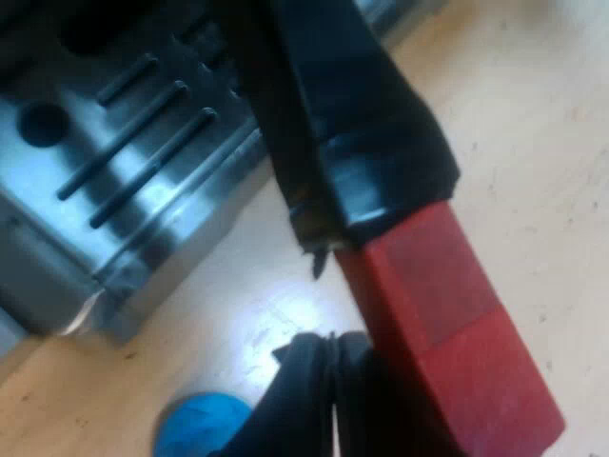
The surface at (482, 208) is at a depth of 0.34 m.
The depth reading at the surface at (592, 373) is 0.34 m.
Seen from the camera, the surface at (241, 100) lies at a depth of 0.25 m.
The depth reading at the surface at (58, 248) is 0.21 m.
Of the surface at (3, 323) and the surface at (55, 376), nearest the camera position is the surface at (3, 323).
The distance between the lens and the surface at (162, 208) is 0.23 m.
